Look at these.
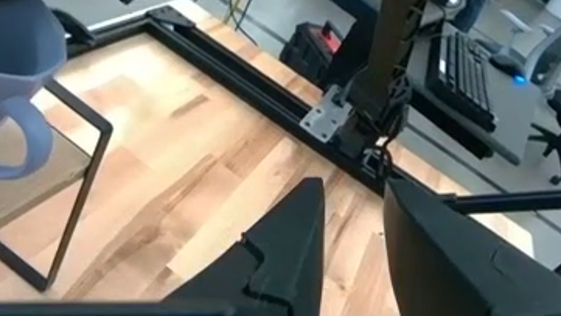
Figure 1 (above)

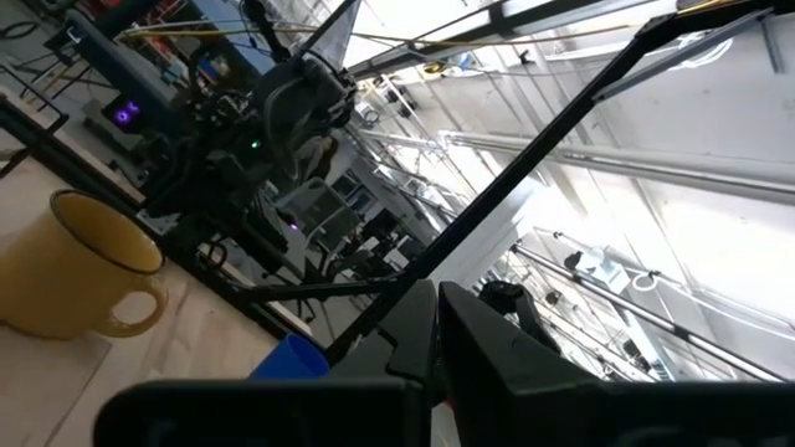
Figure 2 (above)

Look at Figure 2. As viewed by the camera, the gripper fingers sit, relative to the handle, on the right.
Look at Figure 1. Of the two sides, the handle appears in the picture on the left.
